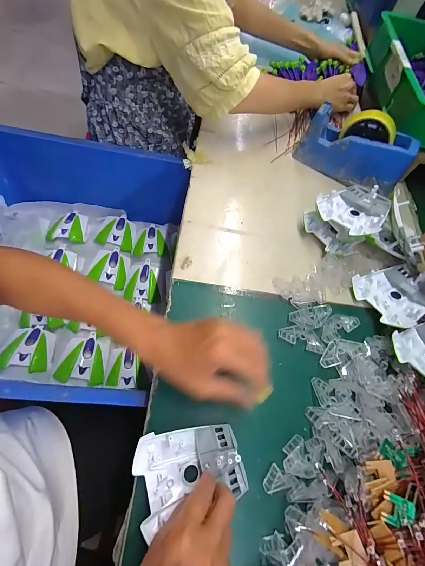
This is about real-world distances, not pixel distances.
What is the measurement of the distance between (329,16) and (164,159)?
819 millimetres

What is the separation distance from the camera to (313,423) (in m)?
0.333

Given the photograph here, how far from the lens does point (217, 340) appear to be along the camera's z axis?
266 millimetres

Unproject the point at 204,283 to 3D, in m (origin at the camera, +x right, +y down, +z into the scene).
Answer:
(-0.011, -0.001, 0.405)

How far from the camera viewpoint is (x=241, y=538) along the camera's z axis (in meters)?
0.291

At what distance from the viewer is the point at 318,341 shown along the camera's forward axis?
38.0cm

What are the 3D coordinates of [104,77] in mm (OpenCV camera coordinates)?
(-223, -428, 546)

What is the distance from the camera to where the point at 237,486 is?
299 millimetres

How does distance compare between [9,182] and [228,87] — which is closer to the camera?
[228,87]

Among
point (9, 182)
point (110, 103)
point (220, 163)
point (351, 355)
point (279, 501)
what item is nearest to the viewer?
point (279, 501)

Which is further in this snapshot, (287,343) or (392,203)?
(392,203)

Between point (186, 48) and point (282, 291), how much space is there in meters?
0.407

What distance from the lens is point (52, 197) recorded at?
2.251 feet

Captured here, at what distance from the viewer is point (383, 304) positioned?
0.404 meters

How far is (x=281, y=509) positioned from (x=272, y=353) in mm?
166

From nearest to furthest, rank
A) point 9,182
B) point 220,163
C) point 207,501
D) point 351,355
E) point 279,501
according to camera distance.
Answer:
point 207,501 → point 279,501 → point 351,355 → point 220,163 → point 9,182

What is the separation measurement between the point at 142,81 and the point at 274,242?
439 mm

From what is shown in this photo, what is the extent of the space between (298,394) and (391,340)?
0.509 feet

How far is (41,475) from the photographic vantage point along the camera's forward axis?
1.196 ft

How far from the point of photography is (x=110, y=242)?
2.244ft

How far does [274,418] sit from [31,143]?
2.222ft

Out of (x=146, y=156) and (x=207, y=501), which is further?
(x=146, y=156)

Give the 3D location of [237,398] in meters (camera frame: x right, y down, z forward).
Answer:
(0.027, 0.119, 0.283)
